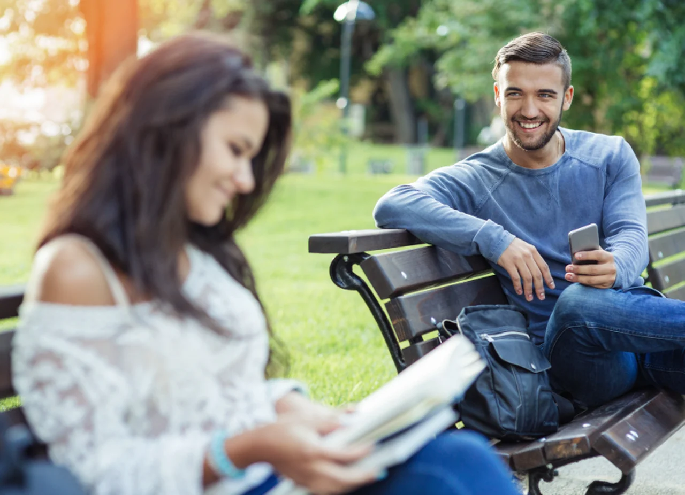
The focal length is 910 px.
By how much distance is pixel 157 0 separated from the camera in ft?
85.1

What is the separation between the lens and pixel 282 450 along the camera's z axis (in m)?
1.56

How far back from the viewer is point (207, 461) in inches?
63.0

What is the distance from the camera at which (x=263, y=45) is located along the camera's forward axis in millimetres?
44281

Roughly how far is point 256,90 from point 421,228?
152 centimetres

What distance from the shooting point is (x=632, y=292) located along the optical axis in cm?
325

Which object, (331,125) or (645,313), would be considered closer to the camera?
(645,313)

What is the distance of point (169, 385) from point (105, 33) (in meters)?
6.13

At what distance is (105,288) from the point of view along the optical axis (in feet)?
5.37

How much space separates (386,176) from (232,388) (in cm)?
2746

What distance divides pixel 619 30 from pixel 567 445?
13.8 m

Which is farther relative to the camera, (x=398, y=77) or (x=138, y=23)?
(x=398, y=77)

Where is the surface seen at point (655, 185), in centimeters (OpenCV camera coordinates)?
(874, -174, 2539)

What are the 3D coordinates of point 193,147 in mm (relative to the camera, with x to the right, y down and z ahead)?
(-276, -186, 1693)

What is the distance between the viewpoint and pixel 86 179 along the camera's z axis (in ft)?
5.49

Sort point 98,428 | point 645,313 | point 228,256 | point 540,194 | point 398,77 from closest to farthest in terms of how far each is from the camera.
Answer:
point 98,428
point 228,256
point 645,313
point 540,194
point 398,77

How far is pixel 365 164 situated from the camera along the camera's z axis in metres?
34.3

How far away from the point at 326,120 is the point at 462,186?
17.0 m

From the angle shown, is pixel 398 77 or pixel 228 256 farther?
pixel 398 77

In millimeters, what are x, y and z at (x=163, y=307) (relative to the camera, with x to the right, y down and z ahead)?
(-331, 110, 1682)

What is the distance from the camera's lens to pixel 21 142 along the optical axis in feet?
55.2

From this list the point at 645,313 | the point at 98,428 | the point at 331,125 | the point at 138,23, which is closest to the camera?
the point at 98,428

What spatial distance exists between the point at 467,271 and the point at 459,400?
0.72m
